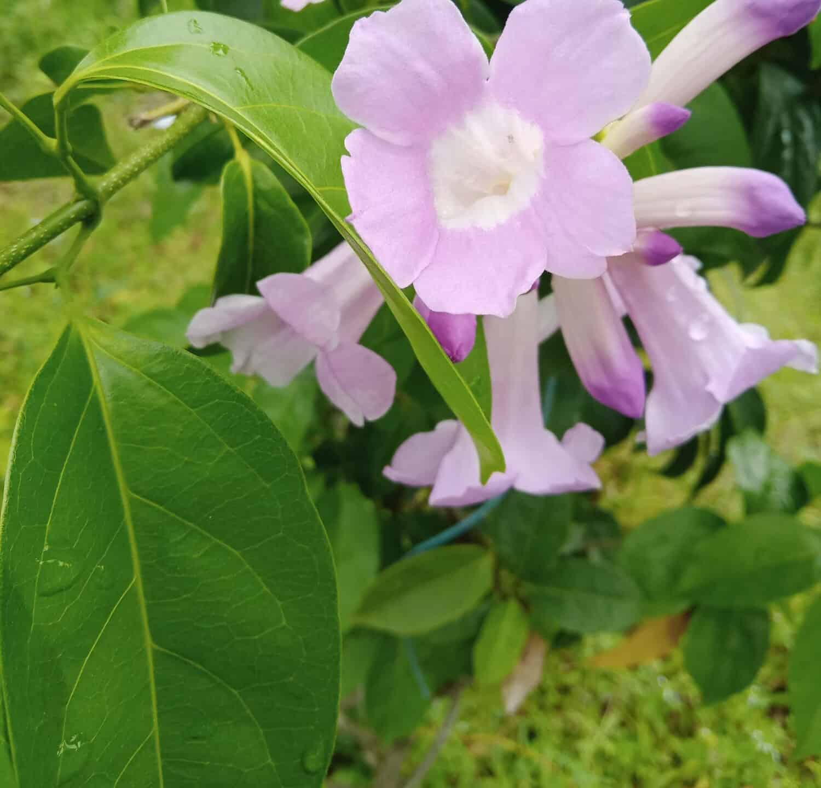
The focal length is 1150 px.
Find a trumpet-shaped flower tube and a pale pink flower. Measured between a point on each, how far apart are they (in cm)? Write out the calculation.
Trumpet-shaped flower tube: at (509, 426), depth ≈ 24.1 cm
Pale pink flower: at (308, 332), depth ≈ 22.3 cm
Gap in the image plane ≈ 4.5 cm
Depth gap = 24.1 − 22.3 = 1.8 cm
Total distance = √(gap in the image plane² + depth gap²) = √(4.5² + 1.8²) = 4.8 cm
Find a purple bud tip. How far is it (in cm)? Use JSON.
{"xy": [450, 330], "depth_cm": 18.9}
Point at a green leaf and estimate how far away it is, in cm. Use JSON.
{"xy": [287, 134], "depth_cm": 18.2}
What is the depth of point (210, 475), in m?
0.203
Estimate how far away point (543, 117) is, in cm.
18.7
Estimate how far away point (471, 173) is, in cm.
20.1
